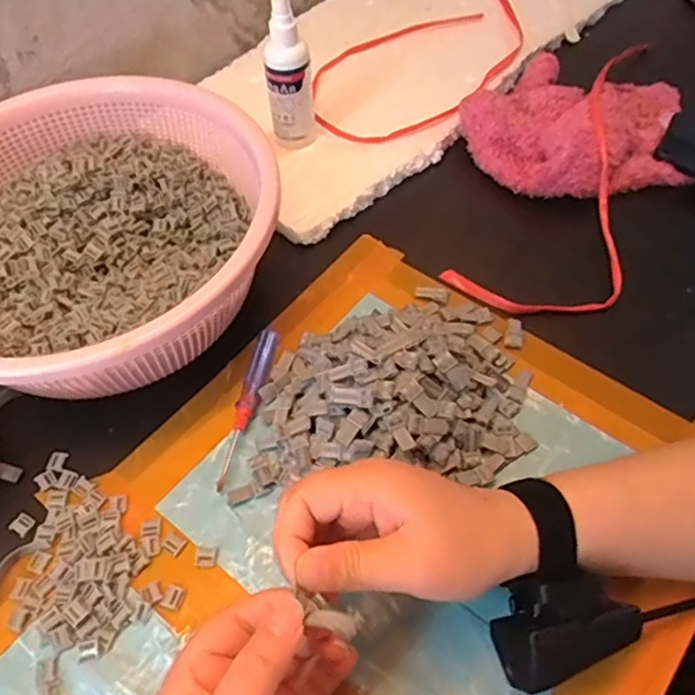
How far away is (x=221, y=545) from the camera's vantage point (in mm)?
388

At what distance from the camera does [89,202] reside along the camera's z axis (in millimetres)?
490

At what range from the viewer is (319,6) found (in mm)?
670

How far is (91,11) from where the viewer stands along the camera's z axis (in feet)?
1.671

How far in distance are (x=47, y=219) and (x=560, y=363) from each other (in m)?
0.395

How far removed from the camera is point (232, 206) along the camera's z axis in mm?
496

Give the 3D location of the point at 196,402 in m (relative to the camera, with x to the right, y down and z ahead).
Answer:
(-0.106, 0.039, 0.440)

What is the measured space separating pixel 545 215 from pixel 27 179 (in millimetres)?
422

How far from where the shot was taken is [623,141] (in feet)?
1.697

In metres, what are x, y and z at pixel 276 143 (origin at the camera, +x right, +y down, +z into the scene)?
(-0.065, -0.186, 0.570)

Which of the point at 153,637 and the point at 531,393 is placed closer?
the point at 153,637

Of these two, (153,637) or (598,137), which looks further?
(598,137)

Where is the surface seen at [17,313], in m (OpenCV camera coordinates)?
(-0.226, -0.023, 0.425)

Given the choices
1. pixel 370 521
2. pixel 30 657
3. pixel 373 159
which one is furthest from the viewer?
pixel 373 159

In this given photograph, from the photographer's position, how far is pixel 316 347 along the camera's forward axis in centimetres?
45.5

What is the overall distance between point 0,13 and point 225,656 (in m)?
0.473

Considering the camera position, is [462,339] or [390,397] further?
[462,339]

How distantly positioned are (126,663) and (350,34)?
59.9 cm

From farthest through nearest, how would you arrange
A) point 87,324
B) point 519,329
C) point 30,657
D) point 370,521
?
point 519,329 → point 87,324 → point 30,657 → point 370,521

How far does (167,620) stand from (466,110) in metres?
0.458

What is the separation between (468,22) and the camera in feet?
2.102

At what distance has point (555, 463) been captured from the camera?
411mm

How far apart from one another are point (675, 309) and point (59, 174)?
48.3 centimetres
